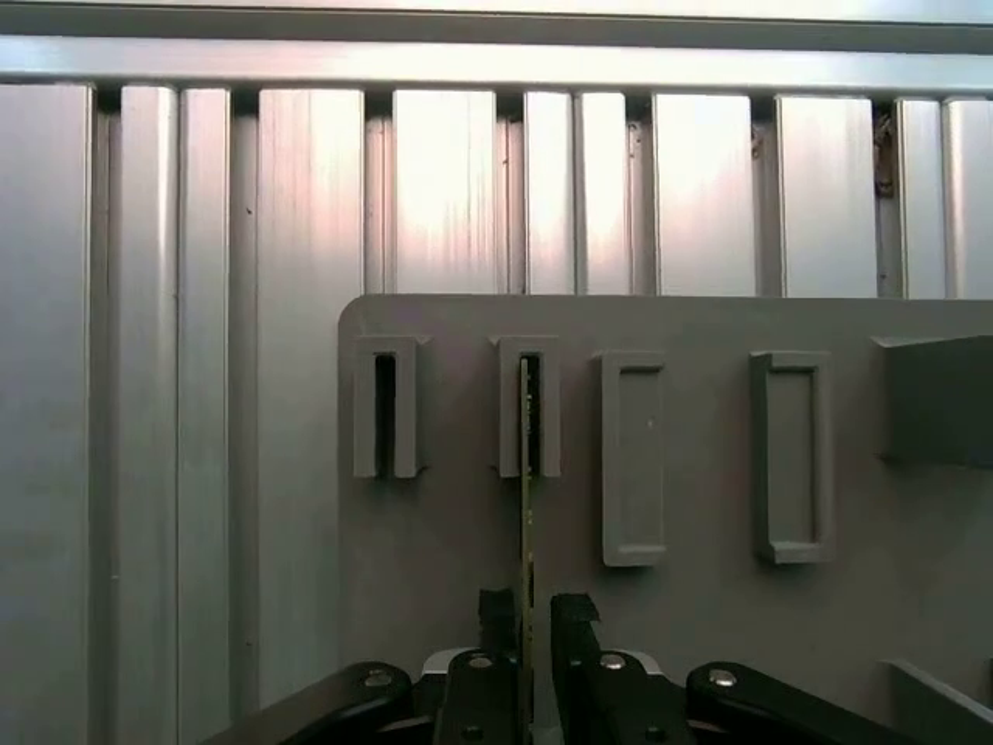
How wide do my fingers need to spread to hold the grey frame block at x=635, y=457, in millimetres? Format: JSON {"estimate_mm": 18}
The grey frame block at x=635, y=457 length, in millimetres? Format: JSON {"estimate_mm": 57}
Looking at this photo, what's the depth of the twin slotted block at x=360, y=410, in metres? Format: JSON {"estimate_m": 0.156}
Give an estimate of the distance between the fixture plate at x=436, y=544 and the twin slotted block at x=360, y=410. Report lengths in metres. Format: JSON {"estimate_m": 0.046}
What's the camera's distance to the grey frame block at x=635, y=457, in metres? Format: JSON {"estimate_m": 0.169}
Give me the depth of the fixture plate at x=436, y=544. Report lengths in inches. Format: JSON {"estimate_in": 6.9}
